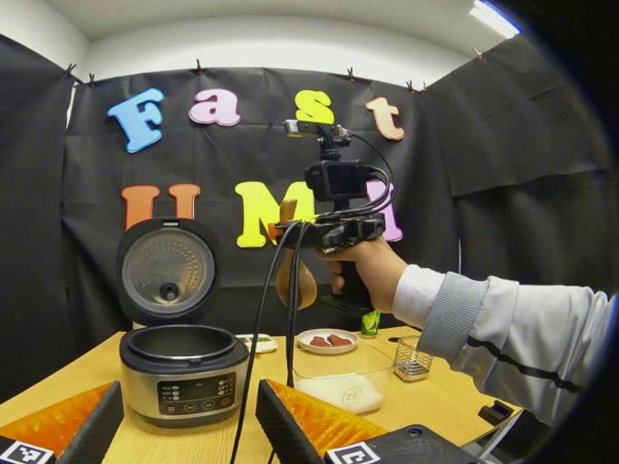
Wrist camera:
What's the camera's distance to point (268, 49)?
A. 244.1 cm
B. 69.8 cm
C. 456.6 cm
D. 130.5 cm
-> D. 130.5 cm
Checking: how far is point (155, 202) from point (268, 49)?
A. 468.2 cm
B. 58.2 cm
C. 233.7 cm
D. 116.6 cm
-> D. 116.6 cm
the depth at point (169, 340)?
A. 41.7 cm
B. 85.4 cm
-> A. 41.7 cm
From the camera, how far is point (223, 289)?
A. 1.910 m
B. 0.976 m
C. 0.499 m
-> B. 0.976 m
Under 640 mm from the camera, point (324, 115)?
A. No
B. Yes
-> A. No
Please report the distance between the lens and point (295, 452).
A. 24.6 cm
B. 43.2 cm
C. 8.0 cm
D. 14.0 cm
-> C. 8.0 cm
